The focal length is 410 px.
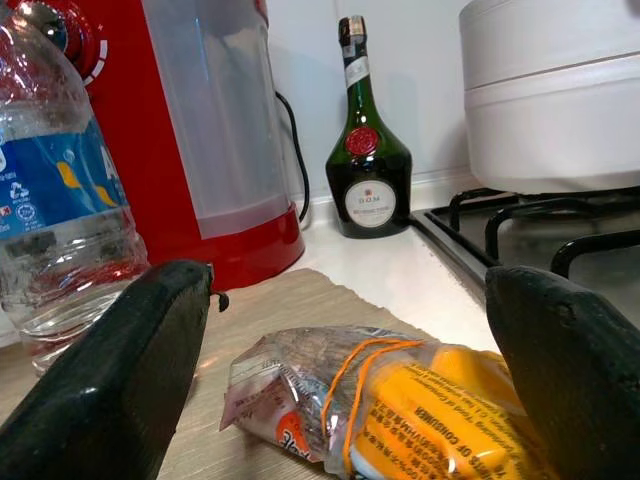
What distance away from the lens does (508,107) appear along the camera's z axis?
0.343 metres

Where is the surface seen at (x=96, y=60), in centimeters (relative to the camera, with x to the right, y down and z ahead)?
(-17.3, -13.8, 31.6)

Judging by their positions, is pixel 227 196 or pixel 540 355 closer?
pixel 540 355

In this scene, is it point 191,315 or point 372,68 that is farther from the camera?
point 372,68

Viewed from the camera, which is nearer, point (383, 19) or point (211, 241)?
point (211, 241)

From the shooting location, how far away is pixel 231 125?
350 millimetres

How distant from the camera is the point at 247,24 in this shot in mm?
372

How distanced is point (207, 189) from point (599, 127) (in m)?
0.313

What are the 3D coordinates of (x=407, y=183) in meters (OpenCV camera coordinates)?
(0.101, -0.061, 0.465)

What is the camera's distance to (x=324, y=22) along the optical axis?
52.0cm

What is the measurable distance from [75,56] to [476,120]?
0.347 m

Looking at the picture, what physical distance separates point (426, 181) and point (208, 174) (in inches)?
12.63

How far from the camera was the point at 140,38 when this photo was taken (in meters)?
0.314

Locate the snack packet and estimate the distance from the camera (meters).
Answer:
(400, 404), 0.108 meters

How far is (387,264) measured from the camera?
39.7 centimetres

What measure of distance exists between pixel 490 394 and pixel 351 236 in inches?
15.20

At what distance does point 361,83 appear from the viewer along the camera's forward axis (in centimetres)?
45.9

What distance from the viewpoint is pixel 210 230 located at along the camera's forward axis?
0.361 meters
